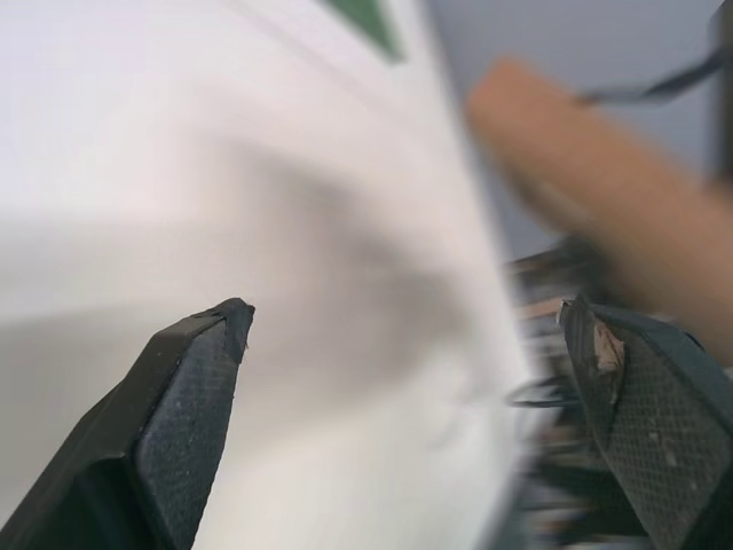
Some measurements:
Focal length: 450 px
depth reading for the spot at (653,370) = 2.7 inches
the spot at (682,359) distance from viewpoint = 2.7 inches
the spot at (613,311) distance to camera = 3.4 inches
Distance (the spot at (569,327), the spot at (221,384)) = 2.9 inches
the spot at (150,441) range from camera = 2.3 inches
depth to the spot at (686,438) = 2.5 inches
